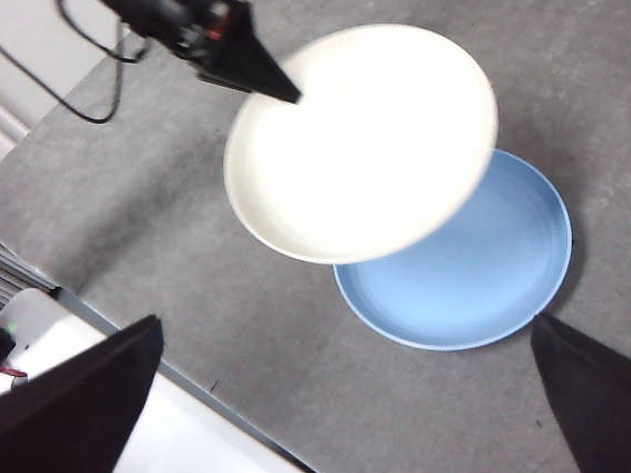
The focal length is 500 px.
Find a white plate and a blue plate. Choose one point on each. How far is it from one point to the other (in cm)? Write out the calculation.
White plate: pixel (361, 138), depth ≈ 36.9 cm
Blue plate: pixel (473, 268), depth ≈ 42.8 cm
Gap across the image ≈ 14.1 cm
Depth gap = 42.8 − 36.9 = 5.9 cm
Straight-line distance = √(gap across the image² + depth gap²) = √(14.1² + 5.9²) = 15.3 cm
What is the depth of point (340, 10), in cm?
69.8
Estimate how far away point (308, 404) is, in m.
0.41
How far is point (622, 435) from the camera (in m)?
0.09
